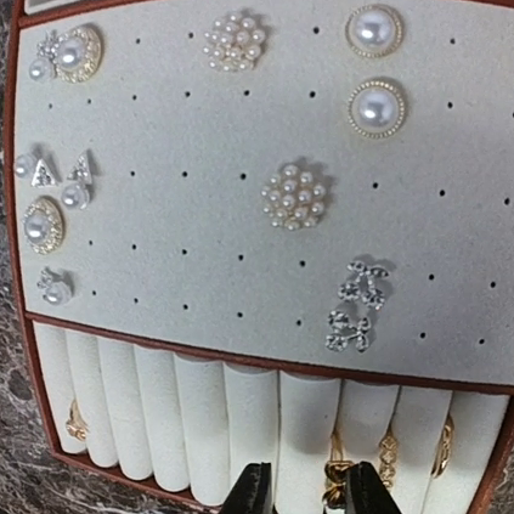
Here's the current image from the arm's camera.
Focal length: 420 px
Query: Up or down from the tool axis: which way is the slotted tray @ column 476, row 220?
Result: Up.
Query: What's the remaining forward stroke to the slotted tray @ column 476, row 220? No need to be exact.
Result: 0.02 metres.
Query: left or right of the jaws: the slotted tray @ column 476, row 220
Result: Right.
